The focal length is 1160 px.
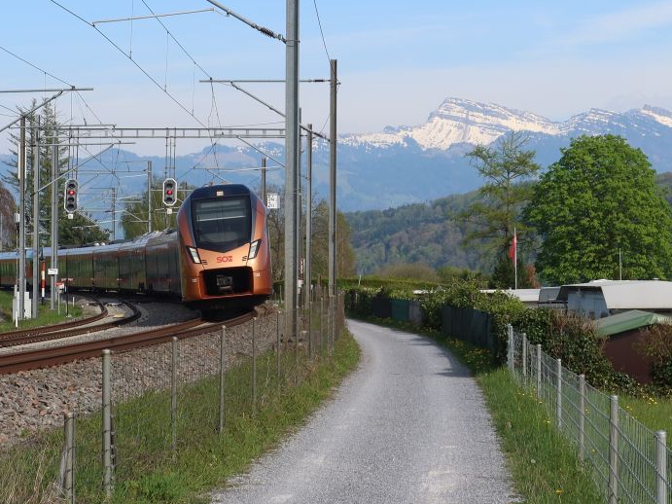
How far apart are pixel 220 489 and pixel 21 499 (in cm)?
343

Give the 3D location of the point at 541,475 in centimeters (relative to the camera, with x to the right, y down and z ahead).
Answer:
(224, 244, 1260)

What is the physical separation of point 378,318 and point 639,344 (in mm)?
41476

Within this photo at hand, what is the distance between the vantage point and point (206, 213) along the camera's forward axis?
3405cm

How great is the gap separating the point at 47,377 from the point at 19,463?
857cm

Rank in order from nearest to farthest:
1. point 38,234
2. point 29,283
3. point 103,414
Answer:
point 103,414
point 38,234
point 29,283

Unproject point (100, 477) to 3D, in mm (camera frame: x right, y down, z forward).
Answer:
(-2202, 2109, 10955)

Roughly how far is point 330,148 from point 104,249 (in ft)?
72.0

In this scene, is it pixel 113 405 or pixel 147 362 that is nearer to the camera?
pixel 113 405

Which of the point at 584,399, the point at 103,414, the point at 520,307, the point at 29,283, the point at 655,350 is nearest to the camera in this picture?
the point at 103,414

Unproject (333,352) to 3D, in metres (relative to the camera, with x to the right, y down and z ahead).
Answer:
(-0.08, 2.70, 31.18)

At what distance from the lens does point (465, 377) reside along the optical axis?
29.2 metres

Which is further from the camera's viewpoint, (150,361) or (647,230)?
(647,230)

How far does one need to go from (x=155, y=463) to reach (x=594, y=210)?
67.2m

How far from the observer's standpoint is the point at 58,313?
46.9 m

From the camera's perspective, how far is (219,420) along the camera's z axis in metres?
15.2

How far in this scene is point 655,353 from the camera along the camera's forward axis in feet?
87.9

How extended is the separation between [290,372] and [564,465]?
9.50m

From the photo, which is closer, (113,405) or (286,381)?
(113,405)

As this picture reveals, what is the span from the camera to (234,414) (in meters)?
16.3

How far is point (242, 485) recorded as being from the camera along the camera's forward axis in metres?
12.6

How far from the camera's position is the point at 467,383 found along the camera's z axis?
27.0m

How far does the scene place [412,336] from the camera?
5148cm
